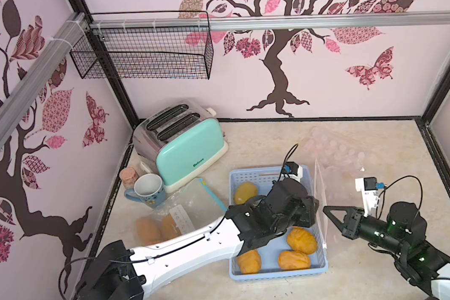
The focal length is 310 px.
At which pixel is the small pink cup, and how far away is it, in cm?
(128, 175), 93.2 cm
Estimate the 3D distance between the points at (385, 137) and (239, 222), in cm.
81.8
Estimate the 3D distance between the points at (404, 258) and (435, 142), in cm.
76.1
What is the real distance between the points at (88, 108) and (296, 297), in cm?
83.9
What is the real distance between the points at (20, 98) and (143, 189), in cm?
39.8
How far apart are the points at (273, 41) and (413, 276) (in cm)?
79.0
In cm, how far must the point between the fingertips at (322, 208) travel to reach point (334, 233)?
6.6
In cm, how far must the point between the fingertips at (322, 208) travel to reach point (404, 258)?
21.6
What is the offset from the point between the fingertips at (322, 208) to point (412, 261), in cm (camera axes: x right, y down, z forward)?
15.6, 8.0, -14.4
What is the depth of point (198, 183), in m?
0.996
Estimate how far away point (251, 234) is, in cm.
54.4
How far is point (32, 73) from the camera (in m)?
0.714
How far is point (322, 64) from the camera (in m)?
1.095
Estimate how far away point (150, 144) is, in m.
0.960
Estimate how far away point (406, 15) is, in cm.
94.2
